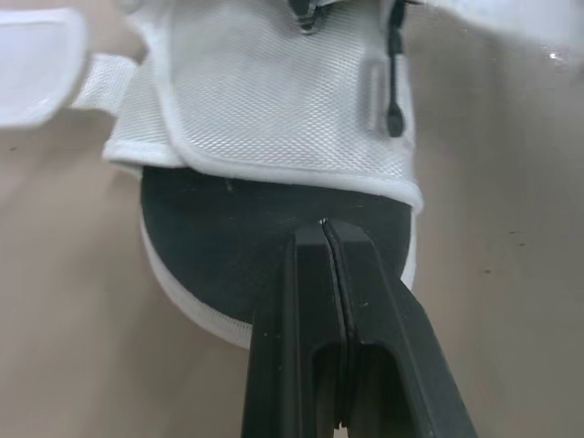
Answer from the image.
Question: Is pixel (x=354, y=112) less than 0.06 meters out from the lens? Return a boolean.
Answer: False

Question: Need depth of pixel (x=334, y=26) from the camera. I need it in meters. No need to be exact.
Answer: The camera is 0.11 meters from pixel (x=334, y=26).

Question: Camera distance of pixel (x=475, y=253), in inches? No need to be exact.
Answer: I'd estimate 5 inches.

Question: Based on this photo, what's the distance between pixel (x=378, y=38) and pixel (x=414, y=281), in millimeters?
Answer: Best guess: 75 millimeters.

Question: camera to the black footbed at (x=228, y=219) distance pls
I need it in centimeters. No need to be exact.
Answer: 10 centimeters or so.

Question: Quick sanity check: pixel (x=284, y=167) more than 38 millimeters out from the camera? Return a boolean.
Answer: True

